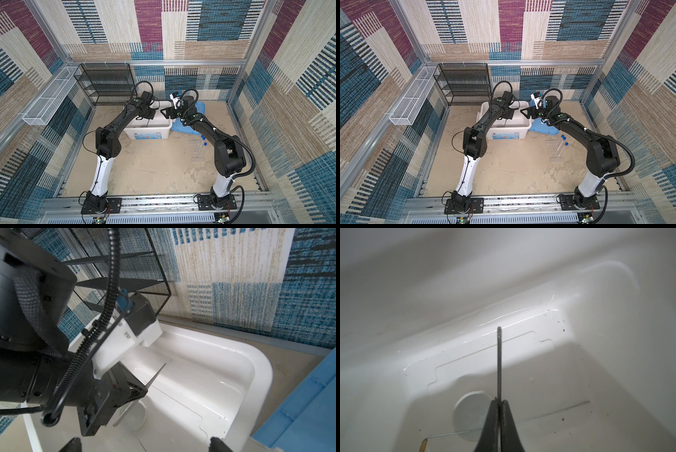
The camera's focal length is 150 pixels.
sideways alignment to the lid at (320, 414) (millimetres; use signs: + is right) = 262
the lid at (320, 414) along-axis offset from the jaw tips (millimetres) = 106
